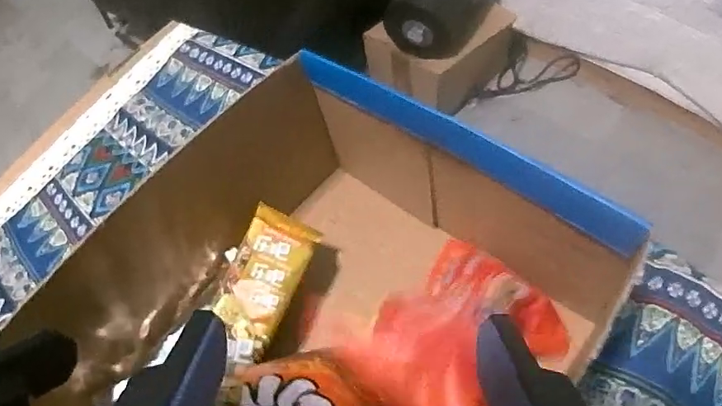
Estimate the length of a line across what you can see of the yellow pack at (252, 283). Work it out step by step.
Actual size ≈ 4.0 cm
Edges: (228, 271), (291, 303)
Apparent size = √((291 − 228)² + (303 − 271)²) = 71 px
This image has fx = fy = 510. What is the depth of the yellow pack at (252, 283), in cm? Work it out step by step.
Distance from the camera = focal length × actual size / apparent size = 510 × 4.0 / 71 = 28.7 cm
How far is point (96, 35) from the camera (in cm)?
131.2
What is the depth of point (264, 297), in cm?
28.4
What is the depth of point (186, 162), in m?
0.277
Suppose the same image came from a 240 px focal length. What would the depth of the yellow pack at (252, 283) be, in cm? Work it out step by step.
Distance from the camera = focal length × actual size / apparent size = 240 × 4.0 / 71 = 13.5 cm
